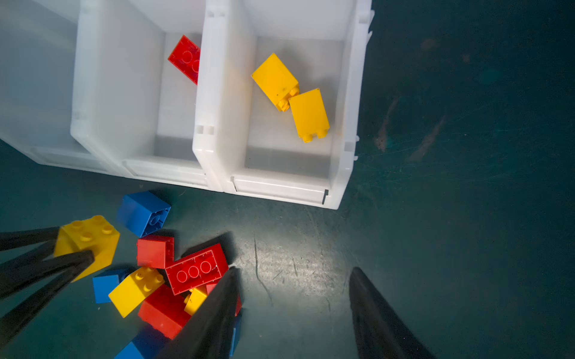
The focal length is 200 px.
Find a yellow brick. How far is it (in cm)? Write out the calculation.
Position in the image: (144, 281)
Edges: (126, 278), (144, 299)
Span in the image = sqrt((144 - 126)**2 + (299 - 278)**2) = 28 px
Physical span ~ 3.1 cm
Distance from the camera = focal length * physical span / span in the image = 200 * 3.1 / 28 = 22.1 cm
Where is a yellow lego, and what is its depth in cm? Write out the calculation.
Position in the image: (272, 76)
Edges: (262, 64), (290, 97)
Span in the image = sqrt((290 - 262)**2 + (97 - 64)**2) = 43 px
Physical span ~ 4.2 cm
Distance from the camera = focal length * physical span / span in the image = 200 * 4.2 / 43 = 19.5 cm
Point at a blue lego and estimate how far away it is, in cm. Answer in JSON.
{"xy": [142, 213], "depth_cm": 23.1}
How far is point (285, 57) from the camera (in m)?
0.233
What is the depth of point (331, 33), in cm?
21.5
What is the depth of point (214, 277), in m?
0.231
